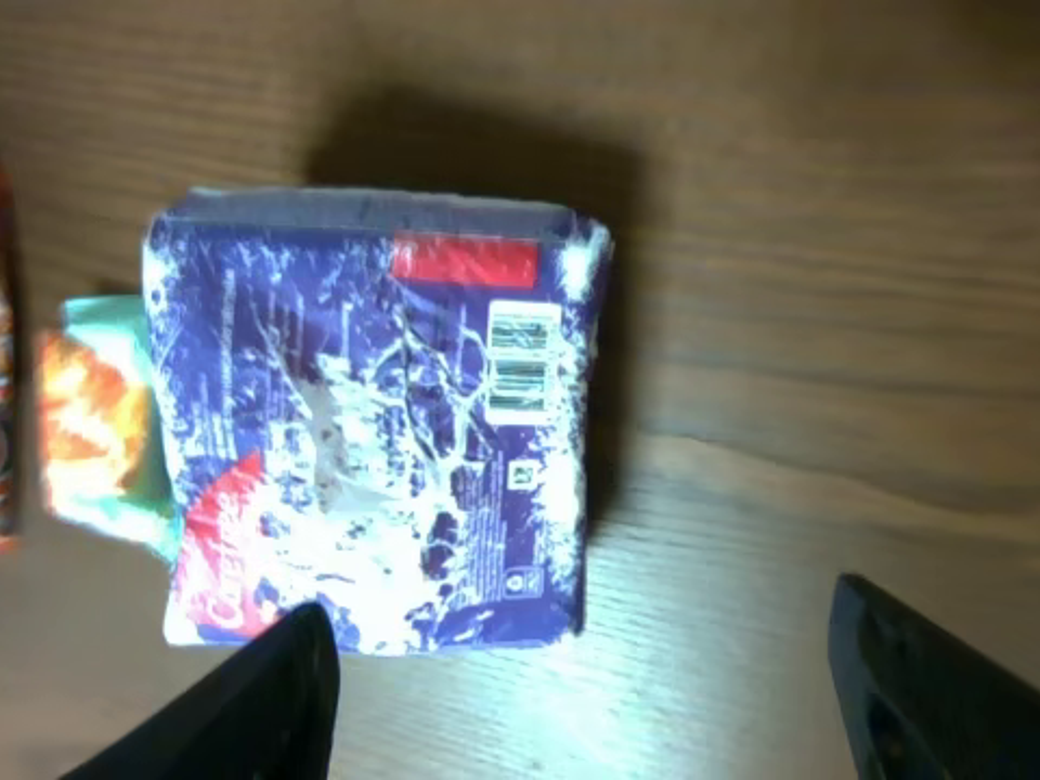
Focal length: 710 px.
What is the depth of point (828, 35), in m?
0.202
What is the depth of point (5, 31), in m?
0.259
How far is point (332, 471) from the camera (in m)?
0.189
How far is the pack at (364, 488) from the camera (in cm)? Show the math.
Actual size ≈ 13.1 cm
Endpoints: (357, 653), (379, 192)
Size in pixels = √((379 − 357)² + (653 − 192)²) = 462 px
Distance = focal length × actual size ÷ size in pixels = 710 × 13.1 ÷ 462 = 20.1 cm
